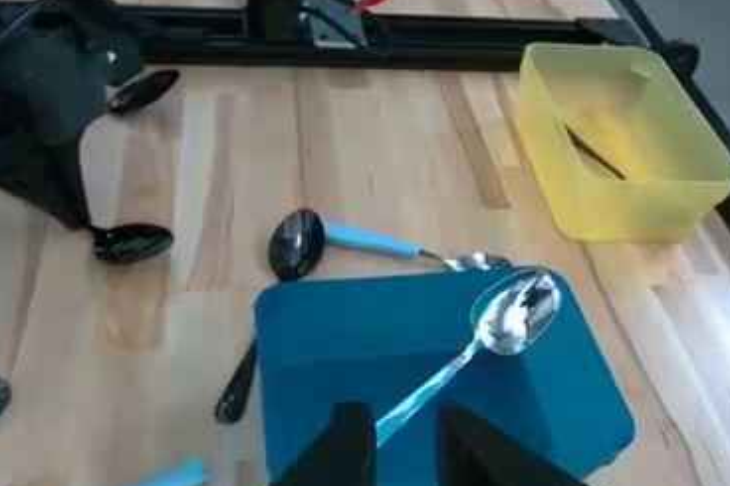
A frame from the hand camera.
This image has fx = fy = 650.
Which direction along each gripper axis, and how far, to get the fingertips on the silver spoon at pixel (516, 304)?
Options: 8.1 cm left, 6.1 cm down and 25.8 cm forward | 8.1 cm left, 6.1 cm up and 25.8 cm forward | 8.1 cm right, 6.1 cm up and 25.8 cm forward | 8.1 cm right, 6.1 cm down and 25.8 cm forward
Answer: 8.1 cm right, 6.1 cm down and 25.8 cm forward
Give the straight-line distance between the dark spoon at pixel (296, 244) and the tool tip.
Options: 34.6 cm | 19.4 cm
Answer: 34.6 cm
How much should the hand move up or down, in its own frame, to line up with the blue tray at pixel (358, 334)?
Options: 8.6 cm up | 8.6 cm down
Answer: 8.6 cm down
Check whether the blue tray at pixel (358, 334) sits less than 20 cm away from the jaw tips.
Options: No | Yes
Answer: No
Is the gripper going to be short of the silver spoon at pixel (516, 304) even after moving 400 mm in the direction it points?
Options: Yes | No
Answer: No
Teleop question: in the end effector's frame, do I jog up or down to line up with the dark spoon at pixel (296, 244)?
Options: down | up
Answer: down
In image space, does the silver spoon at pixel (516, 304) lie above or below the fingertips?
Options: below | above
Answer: above
